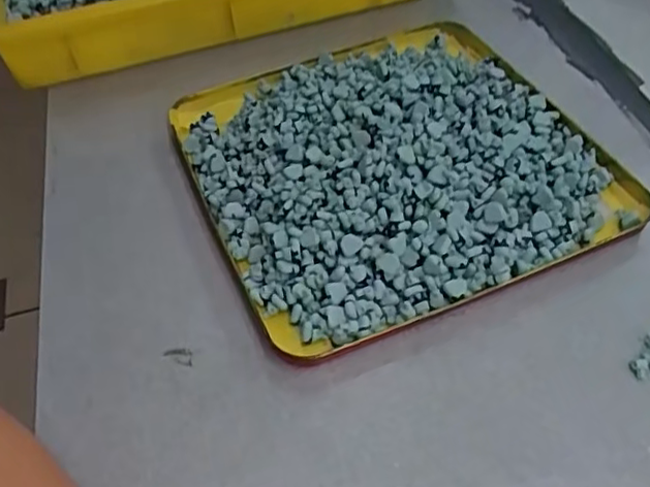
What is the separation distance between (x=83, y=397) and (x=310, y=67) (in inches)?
10.95

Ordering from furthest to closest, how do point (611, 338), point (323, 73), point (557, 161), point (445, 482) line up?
point (323, 73), point (557, 161), point (611, 338), point (445, 482)

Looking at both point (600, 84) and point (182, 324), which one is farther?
point (600, 84)

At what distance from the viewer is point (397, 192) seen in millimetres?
378

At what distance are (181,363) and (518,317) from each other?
181mm

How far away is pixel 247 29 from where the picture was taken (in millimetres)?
522

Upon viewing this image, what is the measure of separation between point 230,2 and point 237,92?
65mm

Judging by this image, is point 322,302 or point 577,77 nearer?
point 322,302

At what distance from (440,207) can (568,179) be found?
8.6 centimetres

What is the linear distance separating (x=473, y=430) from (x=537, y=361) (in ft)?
0.170

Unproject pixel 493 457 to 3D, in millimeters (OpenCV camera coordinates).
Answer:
(77, 98, 304)

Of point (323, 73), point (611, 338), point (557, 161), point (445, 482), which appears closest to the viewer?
point (445, 482)

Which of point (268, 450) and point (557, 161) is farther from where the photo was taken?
point (557, 161)

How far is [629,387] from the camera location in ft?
1.062

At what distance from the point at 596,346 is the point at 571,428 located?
50mm

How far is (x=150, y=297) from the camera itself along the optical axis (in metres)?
0.386

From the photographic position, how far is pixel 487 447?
1.010ft

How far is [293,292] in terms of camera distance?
13.82 inches

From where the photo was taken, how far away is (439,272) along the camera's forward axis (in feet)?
1.160

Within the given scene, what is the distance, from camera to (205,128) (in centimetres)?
45.2

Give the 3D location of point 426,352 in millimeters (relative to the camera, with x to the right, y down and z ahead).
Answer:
(53, 57, 346)

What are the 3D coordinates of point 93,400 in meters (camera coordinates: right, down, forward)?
(-0.118, 0.080, 0.336)

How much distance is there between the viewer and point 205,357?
351 millimetres
